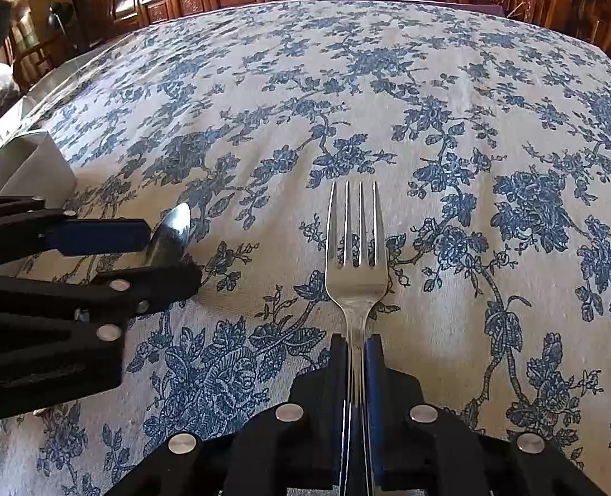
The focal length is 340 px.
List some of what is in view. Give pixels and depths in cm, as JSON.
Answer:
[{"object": "fork", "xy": [357, 284], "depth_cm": 14.0}]

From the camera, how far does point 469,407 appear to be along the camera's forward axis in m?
0.106

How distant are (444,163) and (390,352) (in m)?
0.120

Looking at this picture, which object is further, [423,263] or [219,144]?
[219,144]

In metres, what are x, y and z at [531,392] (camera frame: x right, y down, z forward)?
(0.086, 0.056, 0.103)

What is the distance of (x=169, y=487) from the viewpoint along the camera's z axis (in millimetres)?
53

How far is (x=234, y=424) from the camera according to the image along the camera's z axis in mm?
118

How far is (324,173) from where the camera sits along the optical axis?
19.4cm

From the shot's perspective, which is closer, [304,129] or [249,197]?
[249,197]

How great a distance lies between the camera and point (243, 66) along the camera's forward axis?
32.6 centimetres

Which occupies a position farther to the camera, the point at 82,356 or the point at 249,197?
the point at 249,197

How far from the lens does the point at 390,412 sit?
0.249 feet

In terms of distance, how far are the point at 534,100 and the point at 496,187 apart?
0.452ft

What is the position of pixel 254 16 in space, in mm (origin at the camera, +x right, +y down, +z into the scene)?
(-100, -389, 482)

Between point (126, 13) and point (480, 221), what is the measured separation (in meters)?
1.961

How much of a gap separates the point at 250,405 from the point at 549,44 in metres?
0.528

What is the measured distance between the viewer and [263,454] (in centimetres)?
6.4

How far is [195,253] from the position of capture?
17.3 centimetres
